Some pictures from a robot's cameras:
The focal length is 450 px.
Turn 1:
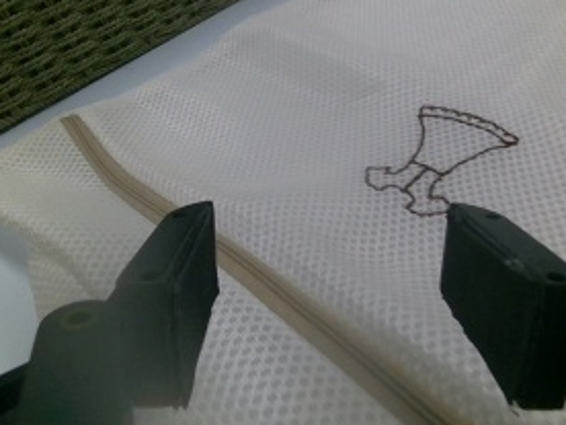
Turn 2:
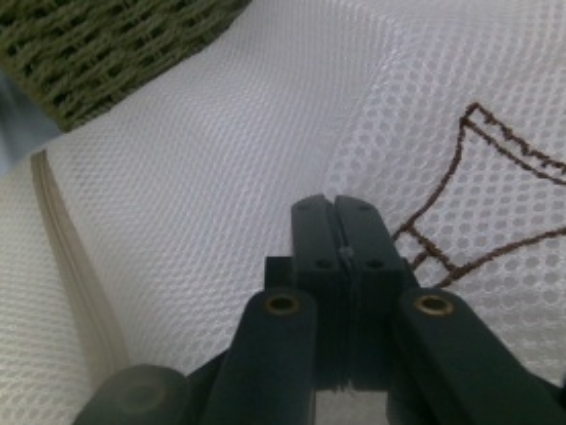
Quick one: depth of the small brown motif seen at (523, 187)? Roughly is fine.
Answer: 12 centimetres.
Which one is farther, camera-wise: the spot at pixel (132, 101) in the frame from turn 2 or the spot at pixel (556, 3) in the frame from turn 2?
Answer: The spot at pixel (132, 101) in the frame from turn 2.
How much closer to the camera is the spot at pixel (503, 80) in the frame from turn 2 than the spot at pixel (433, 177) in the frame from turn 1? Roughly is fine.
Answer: 5 centimetres.
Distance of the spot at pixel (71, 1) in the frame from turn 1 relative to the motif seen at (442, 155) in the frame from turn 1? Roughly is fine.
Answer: 26 centimetres.
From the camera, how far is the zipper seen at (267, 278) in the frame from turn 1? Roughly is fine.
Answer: 18 centimetres.
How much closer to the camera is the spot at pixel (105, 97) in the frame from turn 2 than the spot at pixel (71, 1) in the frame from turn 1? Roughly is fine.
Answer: 7 centimetres.
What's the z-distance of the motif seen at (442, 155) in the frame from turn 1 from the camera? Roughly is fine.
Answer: 22 centimetres.
